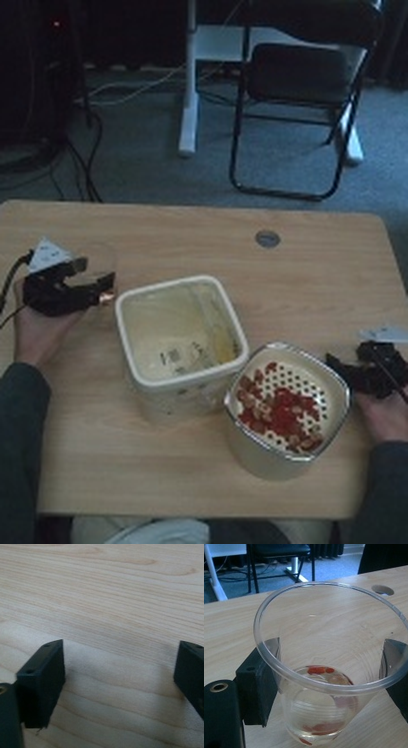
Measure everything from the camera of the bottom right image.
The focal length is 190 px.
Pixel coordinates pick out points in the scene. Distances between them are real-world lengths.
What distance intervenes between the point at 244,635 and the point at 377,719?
197 millimetres

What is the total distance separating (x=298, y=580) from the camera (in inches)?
70.13

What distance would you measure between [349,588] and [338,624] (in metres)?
0.028

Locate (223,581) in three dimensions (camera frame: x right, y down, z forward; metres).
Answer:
(-0.753, -0.584, 1.709)

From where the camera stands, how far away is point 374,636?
0.112m

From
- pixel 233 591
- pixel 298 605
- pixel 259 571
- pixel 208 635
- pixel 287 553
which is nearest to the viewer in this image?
pixel 298 605

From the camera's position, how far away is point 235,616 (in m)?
0.292

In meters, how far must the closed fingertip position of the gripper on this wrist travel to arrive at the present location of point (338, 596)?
0.040

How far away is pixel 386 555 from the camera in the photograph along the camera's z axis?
129.6cm

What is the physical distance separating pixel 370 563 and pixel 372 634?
57.06 inches

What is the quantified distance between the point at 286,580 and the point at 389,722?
1.799 meters

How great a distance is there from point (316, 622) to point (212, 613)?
22.8cm

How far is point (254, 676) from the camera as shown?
0.072 meters

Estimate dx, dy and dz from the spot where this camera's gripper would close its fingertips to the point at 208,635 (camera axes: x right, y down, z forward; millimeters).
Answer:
(-148, -22, 144)

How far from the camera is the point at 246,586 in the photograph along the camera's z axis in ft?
5.477

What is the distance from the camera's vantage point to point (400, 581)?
0.439 metres

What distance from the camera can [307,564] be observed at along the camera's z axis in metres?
2.157

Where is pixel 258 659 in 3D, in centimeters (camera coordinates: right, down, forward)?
(-2.1, 0.6, 8.2)

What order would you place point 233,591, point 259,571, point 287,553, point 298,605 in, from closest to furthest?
point 298,605 → point 287,553 → point 233,591 → point 259,571

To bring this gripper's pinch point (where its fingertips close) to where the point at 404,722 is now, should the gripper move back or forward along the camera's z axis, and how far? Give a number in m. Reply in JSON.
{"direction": "forward", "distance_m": 0.067}

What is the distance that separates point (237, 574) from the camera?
184.1cm

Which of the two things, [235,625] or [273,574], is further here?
[273,574]

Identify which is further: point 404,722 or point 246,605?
point 246,605

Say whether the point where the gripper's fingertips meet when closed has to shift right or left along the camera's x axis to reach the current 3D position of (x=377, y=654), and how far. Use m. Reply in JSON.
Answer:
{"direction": "right", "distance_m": 0.029}

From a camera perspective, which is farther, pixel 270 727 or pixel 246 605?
pixel 246 605

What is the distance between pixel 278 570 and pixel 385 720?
6.601 feet

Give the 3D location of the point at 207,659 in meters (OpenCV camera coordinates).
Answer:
(-0.118, 0.017, 0.226)
